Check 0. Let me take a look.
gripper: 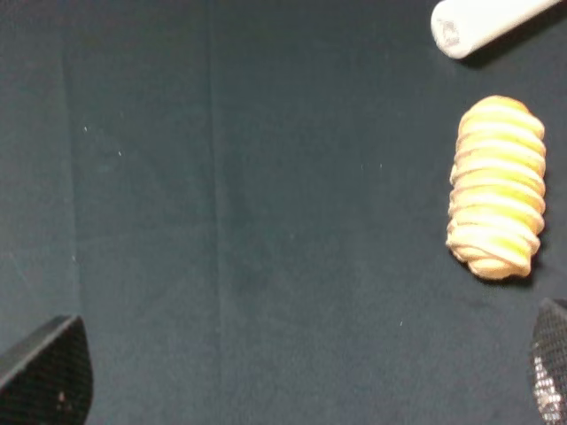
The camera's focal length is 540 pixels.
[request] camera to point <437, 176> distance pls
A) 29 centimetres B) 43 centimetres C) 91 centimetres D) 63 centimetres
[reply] B) 43 centimetres
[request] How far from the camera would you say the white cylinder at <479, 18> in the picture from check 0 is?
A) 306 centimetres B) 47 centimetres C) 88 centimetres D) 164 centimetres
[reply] B) 47 centimetres
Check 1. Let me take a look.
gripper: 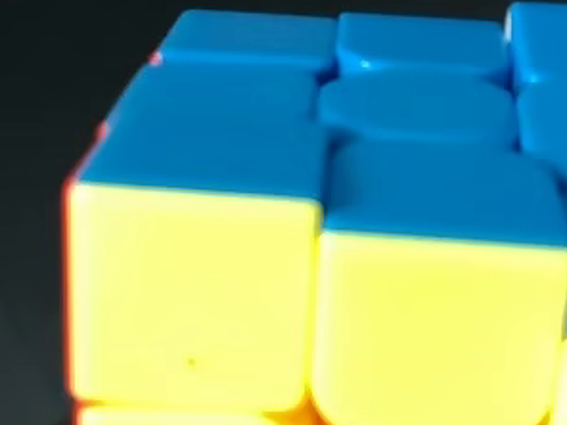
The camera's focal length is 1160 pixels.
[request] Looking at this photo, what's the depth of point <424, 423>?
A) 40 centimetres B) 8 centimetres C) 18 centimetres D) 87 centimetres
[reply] B) 8 centimetres
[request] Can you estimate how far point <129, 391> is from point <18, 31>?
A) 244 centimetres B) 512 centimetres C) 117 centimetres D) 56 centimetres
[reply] D) 56 centimetres
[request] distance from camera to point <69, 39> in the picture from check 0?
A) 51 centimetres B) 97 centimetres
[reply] A) 51 centimetres
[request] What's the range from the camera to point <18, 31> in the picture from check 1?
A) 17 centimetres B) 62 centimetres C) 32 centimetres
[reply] B) 62 centimetres
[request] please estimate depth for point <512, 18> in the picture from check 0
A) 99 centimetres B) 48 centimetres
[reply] B) 48 centimetres
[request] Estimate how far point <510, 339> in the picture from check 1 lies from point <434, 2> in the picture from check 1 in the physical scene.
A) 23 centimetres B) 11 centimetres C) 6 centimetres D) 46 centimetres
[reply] D) 46 centimetres
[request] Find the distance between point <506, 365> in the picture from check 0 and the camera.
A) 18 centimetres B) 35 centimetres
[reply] B) 35 centimetres
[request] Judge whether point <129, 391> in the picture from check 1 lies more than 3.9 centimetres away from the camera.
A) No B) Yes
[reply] B) Yes
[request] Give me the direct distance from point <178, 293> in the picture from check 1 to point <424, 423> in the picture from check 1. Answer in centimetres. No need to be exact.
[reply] 2 centimetres
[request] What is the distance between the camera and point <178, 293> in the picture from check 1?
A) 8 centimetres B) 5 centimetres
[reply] A) 8 centimetres
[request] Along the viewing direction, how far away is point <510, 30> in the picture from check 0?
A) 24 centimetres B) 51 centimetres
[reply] B) 51 centimetres
